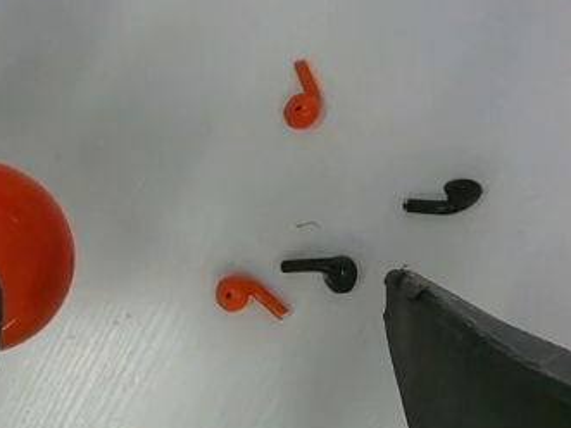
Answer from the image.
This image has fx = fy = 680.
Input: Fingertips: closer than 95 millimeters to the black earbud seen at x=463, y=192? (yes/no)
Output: no
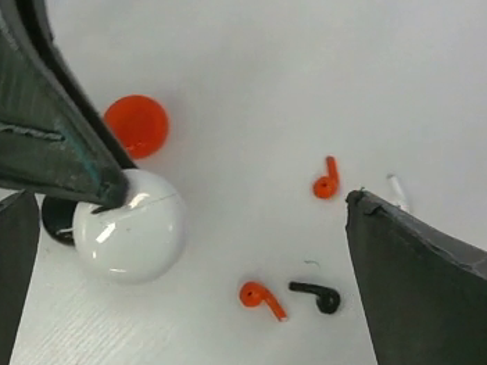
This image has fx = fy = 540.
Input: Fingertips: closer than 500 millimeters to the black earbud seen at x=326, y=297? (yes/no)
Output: yes
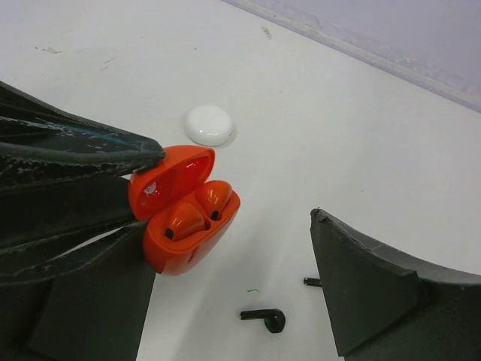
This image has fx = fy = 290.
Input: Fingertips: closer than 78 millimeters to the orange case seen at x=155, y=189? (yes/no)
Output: yes
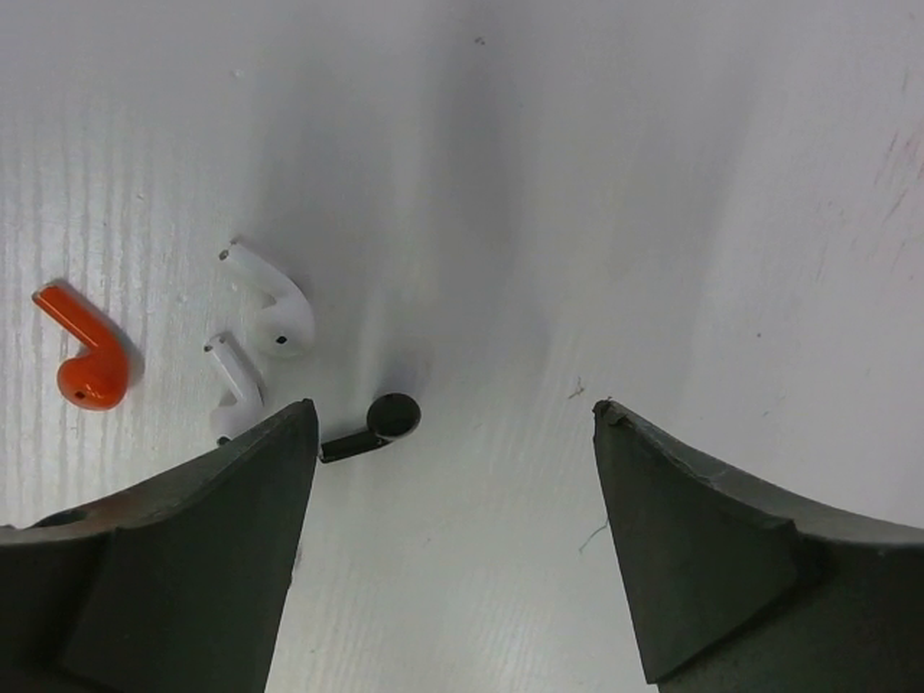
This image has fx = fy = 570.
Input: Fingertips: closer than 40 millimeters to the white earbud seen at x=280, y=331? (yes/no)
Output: no
